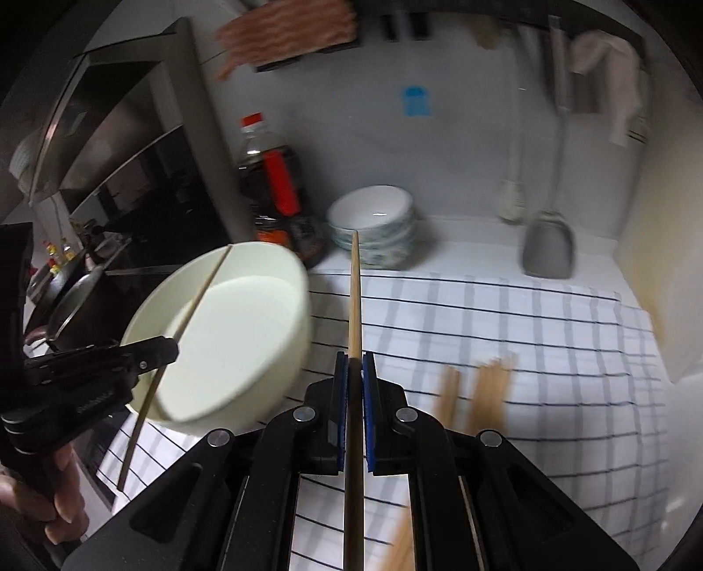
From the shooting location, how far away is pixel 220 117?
1.182 feet

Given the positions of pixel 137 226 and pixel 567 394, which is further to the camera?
pixel 137 226

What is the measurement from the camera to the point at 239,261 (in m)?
0.399

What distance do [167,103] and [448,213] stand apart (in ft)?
1.654

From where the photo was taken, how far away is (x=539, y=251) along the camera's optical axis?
296mm

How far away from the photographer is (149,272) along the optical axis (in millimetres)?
594

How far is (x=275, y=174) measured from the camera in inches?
12.69

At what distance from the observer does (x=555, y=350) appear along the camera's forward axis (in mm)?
250

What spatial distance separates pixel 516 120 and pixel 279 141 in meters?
0.338

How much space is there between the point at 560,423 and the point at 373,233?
310 millimetres

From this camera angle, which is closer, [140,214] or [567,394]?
[567,394]

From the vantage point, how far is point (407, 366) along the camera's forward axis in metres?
0.284

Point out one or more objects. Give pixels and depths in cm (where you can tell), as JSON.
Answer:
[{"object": "pan", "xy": [77, 288]}, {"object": "checked cloth", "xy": [505, 325], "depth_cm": 28.8}, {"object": "plate", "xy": [246, 343], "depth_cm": 31.7}]

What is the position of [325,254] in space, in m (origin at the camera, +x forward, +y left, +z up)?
(0.458, 0.047, 0.077)

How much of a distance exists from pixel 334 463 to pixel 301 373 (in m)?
0.246

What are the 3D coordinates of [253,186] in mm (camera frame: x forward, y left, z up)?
(342, 142, 160)

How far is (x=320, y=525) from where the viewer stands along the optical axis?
17.7 cm

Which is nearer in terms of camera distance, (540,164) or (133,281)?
(540,164)
